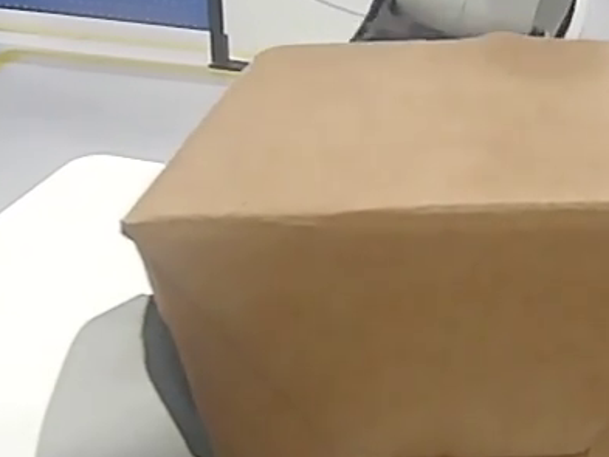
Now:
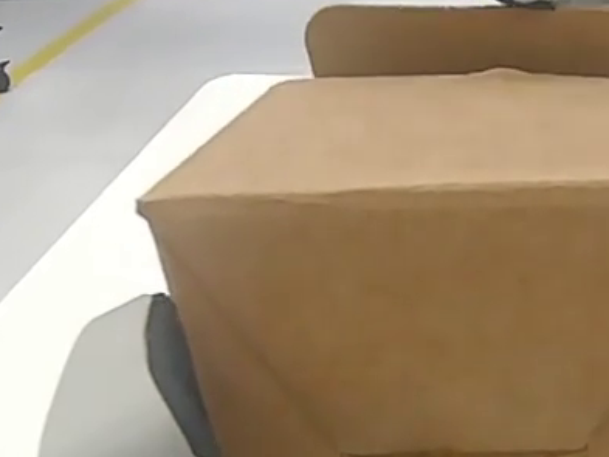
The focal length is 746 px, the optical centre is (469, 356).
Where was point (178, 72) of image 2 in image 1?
[39, 143]
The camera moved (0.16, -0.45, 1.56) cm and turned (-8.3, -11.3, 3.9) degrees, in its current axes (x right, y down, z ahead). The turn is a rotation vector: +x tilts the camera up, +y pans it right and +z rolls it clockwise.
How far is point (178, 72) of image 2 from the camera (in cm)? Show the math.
Same point in image 1: (39, 143)
Lens distortion: too large to triangulate
Depth by eye ~ 230.4 cm
